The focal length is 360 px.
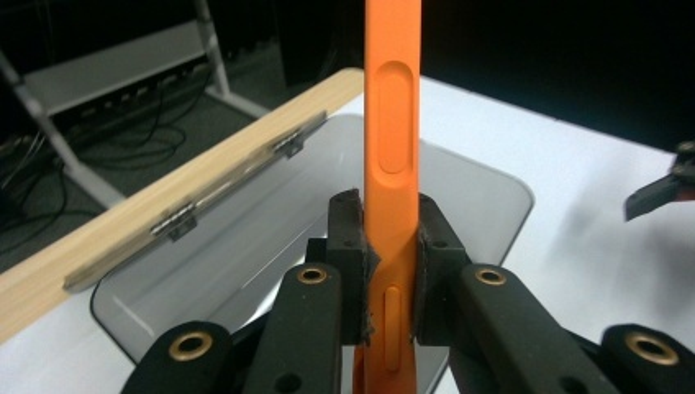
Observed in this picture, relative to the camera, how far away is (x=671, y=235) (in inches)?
13.35

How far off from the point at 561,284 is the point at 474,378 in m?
0.29

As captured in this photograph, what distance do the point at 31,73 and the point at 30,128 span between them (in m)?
0.56

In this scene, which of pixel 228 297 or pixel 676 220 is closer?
pixel 228 297

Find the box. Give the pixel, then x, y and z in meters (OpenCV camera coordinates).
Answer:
[271, 238], at (-0.072, 0.039, 0.334)

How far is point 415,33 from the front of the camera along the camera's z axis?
0.261 feet

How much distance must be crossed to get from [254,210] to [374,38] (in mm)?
301

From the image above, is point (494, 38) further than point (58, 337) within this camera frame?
Yes

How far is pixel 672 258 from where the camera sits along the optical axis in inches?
12.60

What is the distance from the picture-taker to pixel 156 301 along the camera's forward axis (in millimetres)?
288

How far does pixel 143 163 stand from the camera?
4.792 feet

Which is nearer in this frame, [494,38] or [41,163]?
[494,38]

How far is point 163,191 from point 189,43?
1404mm

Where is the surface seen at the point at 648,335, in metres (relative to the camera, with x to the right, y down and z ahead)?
(0.049, 0.023, 0.058)

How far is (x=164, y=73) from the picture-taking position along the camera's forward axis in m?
1.82

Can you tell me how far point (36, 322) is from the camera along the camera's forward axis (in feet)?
0.90

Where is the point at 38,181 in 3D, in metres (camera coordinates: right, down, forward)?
(-1.272, -0.066, 1.452)

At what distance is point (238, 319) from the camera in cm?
27.8

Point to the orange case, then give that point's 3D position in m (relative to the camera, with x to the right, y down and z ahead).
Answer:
[392, 164], at (0.010, -0.008, 0.083)
